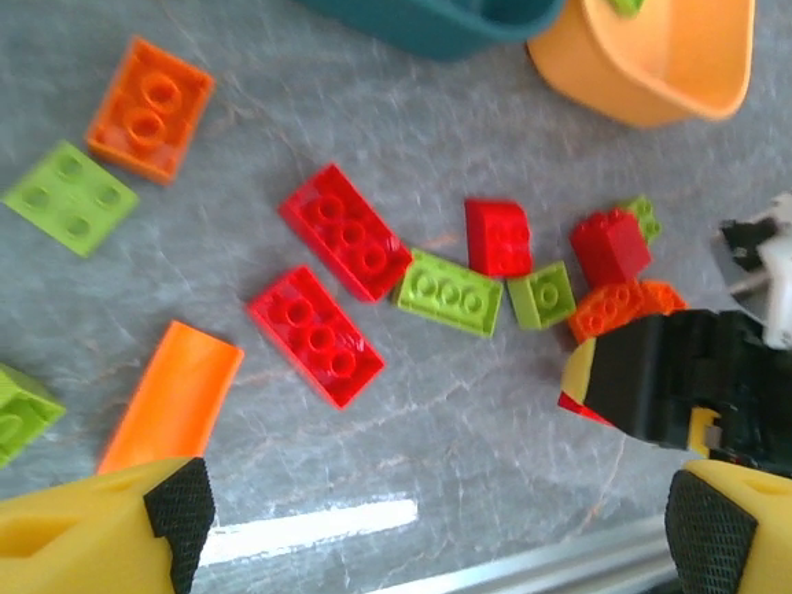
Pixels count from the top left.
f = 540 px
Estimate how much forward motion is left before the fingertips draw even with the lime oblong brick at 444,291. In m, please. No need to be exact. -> 0.20 metres more.
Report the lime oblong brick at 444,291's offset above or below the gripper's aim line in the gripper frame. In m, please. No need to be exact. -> Shift 0.06 metres down.
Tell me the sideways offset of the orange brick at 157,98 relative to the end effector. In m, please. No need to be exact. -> For the orange brick at 157,98: 0.12 metres left.
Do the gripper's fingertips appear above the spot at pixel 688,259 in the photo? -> No.
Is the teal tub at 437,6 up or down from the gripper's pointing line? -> It's up.
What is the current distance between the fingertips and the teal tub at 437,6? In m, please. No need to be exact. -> Distance is 0.21 metres.
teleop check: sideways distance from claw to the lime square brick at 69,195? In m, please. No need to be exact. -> Just about 0.14 metres left.
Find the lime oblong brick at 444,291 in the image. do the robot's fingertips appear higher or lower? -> The robot's fingertips are lower in the image.
